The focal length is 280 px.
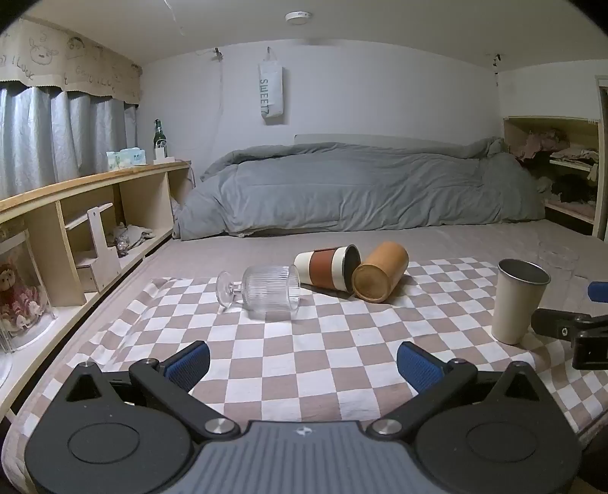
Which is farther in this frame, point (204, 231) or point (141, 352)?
point (204, 231)

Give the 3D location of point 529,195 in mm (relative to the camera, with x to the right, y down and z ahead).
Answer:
(1234, -438, 1141)

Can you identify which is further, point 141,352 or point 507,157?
point 507,157

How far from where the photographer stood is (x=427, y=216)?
1150mm

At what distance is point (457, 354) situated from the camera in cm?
32.1

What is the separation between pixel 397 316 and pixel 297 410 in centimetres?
22.3

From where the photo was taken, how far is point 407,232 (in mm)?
1103

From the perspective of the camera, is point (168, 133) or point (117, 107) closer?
point (117, 107)

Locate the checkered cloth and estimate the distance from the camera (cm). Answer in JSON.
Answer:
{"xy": [289, 342], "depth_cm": 37.4}

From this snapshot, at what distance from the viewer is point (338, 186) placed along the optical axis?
1.140 metres

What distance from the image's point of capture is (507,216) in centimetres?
113.8

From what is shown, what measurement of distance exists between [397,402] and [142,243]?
1009mm

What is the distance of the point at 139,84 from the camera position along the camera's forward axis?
1121 mm

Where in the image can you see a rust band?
(329, 268)

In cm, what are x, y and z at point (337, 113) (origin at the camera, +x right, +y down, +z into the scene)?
(17.9, -86.0, 132.0)

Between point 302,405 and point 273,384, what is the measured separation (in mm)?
47

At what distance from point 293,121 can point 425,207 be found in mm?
796

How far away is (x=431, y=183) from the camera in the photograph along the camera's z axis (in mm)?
1207

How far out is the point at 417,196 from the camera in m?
1.172
